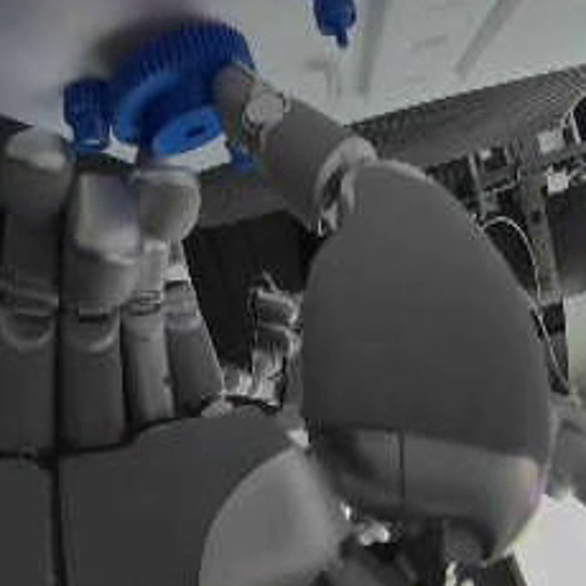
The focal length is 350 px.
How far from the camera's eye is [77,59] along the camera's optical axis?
96 millimetres

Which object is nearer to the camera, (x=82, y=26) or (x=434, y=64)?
(x=82, y=26)

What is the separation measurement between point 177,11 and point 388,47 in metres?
0.097

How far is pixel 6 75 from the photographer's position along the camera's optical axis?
0.279 feet

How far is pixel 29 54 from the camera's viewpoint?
0.269 ft

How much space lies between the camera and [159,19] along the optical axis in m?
0.092

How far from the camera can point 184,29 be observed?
0.094 meters

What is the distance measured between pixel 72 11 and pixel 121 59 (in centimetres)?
3.2

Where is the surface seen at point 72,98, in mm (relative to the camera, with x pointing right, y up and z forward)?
(-87, 60, 108)

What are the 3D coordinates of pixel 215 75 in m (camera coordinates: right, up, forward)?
(-0.025, 0.059, 0.104)

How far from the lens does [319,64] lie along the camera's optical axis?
0.154 metres

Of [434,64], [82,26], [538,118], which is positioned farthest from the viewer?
[538,118]

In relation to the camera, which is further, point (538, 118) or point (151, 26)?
point (538, 118)

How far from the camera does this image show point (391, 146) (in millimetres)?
375

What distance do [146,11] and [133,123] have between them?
37 millimetres

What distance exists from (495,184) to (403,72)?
114.1cm

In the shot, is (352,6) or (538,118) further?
(538,118)

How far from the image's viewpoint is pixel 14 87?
0.308ft

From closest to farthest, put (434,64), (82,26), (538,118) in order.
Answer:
(82,26) < (434,64) < (538,118)

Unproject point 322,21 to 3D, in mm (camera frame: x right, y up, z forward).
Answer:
(12, 68, 96)

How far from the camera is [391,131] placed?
31.5 centimetres

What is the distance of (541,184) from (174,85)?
4.159ft
